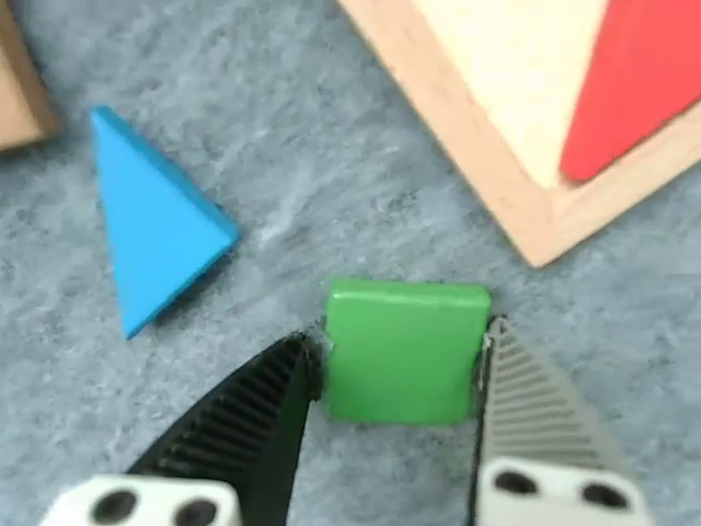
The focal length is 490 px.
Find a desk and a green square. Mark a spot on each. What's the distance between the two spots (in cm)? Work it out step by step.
Desk: at (329, 166), depth ≈ 10.1 cm
Green square: at (405, 351), depth ≈ 11.3 cm
Gap in the image plane ≈ 4.3 cm
Depth gap = 11.3 - 10.1 = 1.2 cm
Straight-line distance = sqrt(gap in the image plane^2 + depth gap^2) = sqrt(4.3^2 + 1.2^2) = 4.5 cm
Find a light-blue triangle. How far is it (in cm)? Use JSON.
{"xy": [153, 226], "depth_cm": 9.7}
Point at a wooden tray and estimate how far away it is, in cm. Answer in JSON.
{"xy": [482, 143], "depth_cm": 9.1}
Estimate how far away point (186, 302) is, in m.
0.114
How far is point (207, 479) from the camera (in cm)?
8.0
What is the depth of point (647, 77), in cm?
8.6
